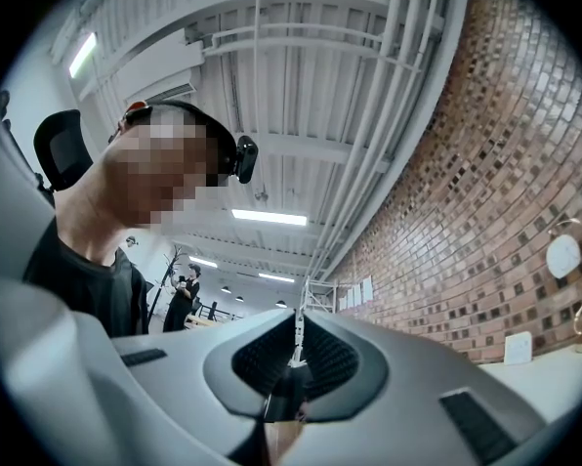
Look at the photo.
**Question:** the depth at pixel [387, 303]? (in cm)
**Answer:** 112

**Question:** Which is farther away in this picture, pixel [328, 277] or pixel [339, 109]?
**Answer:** pixel [328, 277]

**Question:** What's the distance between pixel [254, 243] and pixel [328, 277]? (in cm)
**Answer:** 209

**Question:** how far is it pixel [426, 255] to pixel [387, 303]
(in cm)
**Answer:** 60

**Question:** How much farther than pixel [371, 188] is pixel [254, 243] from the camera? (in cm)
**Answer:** 197

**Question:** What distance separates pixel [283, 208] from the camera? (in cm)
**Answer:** 266

